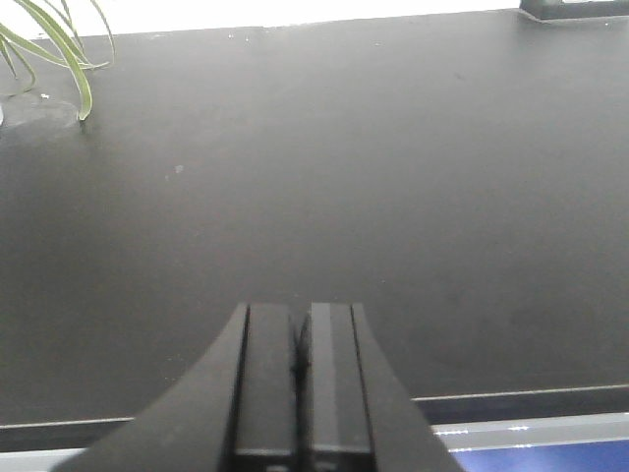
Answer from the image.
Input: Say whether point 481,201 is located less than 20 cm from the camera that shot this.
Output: no
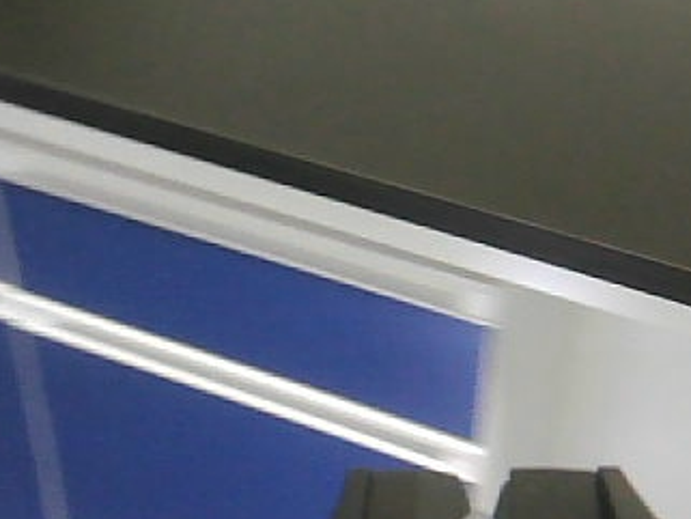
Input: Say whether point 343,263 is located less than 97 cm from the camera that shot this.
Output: yes
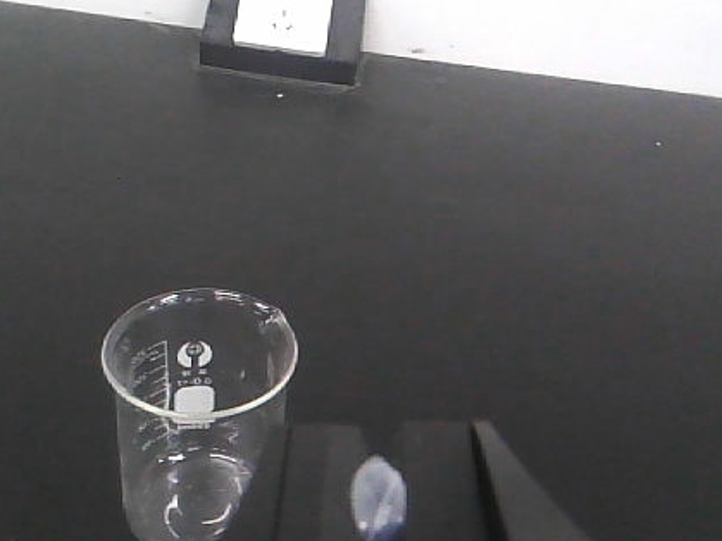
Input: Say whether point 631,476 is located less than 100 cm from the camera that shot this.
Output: yes
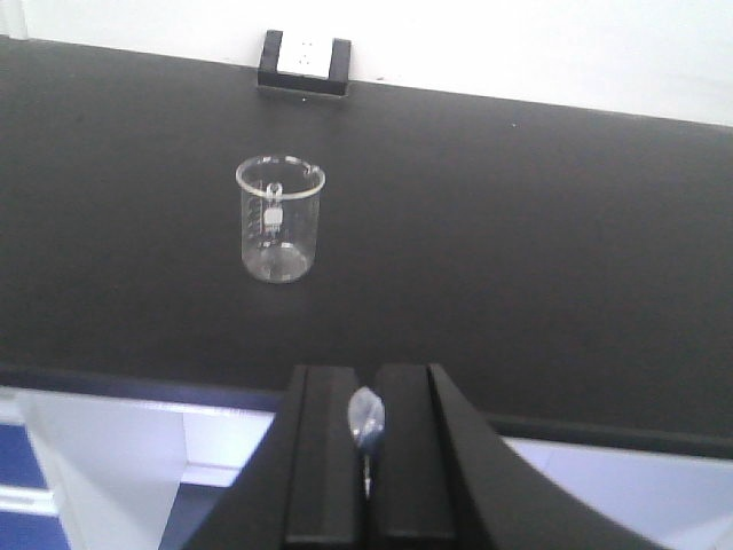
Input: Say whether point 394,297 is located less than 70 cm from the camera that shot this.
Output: yes
